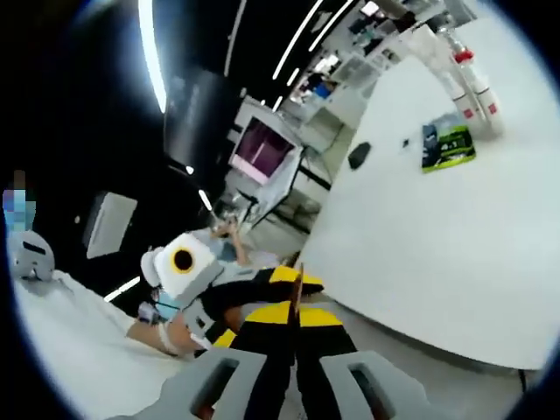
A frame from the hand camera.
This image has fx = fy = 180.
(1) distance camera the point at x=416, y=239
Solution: 228 mm
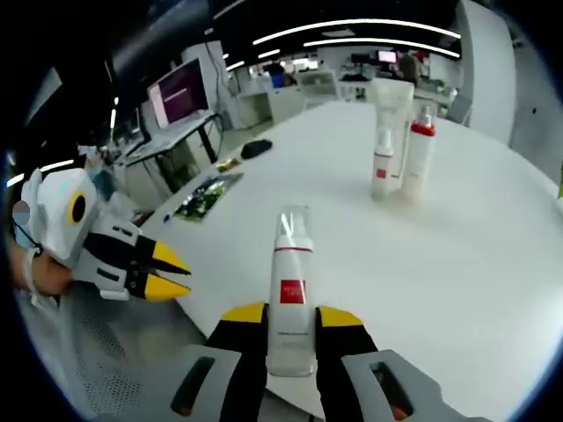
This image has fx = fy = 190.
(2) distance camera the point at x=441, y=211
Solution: 243 mm
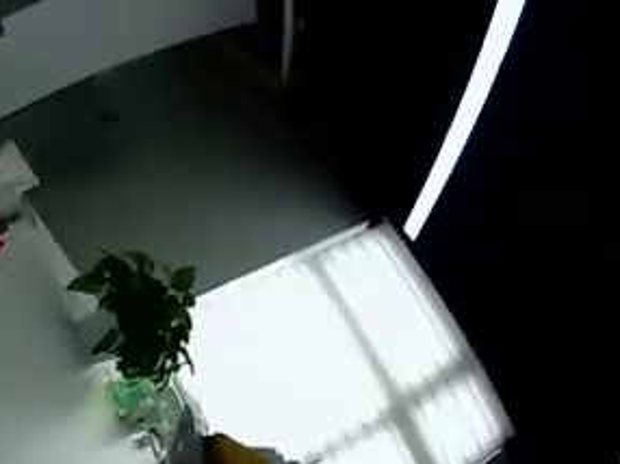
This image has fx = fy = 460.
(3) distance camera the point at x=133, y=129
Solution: 3278 mm
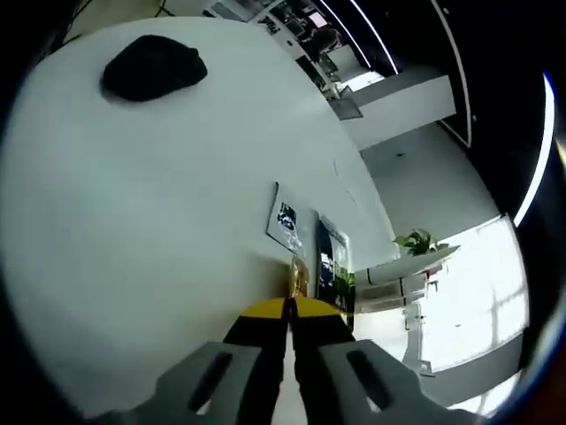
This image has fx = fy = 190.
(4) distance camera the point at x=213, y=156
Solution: 141 mm
